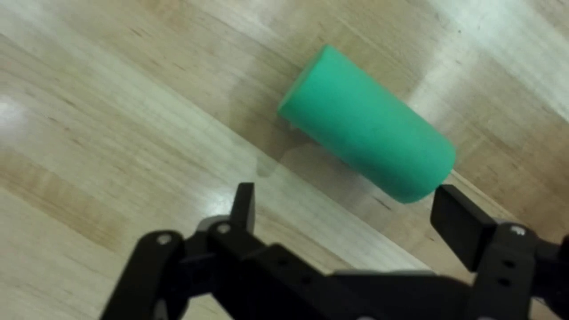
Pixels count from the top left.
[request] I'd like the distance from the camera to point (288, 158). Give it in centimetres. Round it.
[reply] Point (288, 158) sits about 18 cm away.
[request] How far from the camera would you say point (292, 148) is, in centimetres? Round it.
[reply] 18 cm or so.
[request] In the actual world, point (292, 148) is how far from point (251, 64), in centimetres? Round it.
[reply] About 5 cm, straight-line.
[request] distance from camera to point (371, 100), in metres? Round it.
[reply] Maybe 0.14 m.
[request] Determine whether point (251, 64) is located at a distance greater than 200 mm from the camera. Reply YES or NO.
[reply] NO
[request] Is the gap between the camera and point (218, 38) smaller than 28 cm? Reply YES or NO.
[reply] YES
